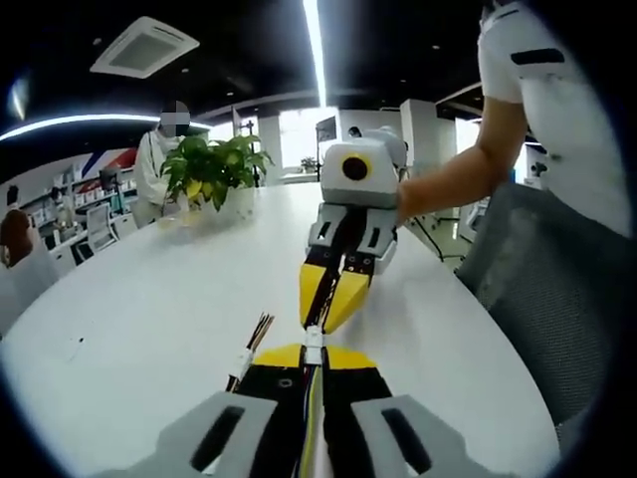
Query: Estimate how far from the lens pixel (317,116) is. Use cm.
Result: 478 cm
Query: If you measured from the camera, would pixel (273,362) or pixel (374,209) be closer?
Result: Pixel (273,362)
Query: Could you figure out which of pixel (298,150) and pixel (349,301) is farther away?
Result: Pixel (298,150)
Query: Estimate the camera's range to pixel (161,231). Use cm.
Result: 71 cm
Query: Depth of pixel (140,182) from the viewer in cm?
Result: 92 cm
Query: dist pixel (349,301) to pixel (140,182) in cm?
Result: 143 cm
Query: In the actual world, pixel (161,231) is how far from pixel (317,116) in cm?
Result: 537 cm
